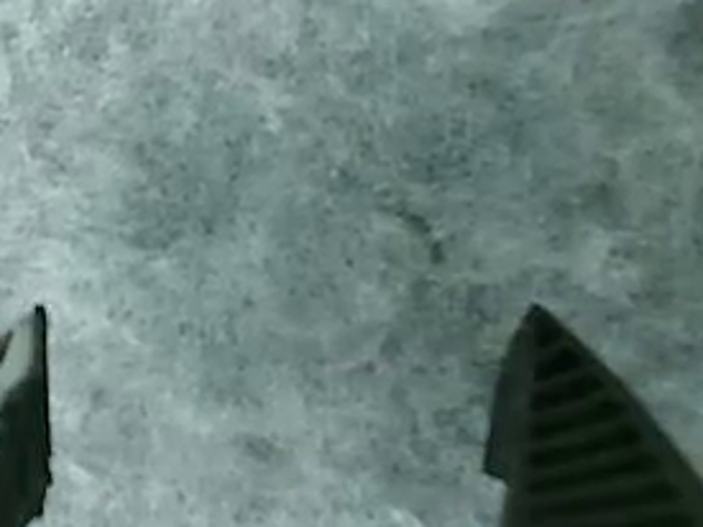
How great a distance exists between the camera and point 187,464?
0.14 meters

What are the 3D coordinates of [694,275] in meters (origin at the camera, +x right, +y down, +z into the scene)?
(0.037, 0.001, 0.138)

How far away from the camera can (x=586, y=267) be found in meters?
0.14

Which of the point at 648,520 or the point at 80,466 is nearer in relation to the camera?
the point at 648,520

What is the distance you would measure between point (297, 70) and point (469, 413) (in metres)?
0.04

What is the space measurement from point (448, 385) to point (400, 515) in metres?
0.02

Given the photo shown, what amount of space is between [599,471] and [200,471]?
0.178 ft

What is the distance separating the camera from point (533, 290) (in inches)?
5.36

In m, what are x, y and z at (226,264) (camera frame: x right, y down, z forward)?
(-0.014, 0.000, 0.131)

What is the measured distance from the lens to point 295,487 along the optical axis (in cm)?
13.9

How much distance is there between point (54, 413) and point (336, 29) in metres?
0.06

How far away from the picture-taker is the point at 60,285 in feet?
0.43

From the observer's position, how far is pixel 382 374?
0.448ft

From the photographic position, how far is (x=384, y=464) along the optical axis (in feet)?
0.46

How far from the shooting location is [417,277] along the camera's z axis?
134 mm

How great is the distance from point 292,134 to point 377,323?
0.02m

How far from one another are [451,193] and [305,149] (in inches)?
0.66

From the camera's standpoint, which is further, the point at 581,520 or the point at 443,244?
the point at 443,244

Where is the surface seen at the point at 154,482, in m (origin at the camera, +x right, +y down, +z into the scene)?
(-0.023, 0.026, 0.137)

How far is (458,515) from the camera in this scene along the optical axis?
0.14 metres

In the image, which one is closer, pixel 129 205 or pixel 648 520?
pixel 648 520
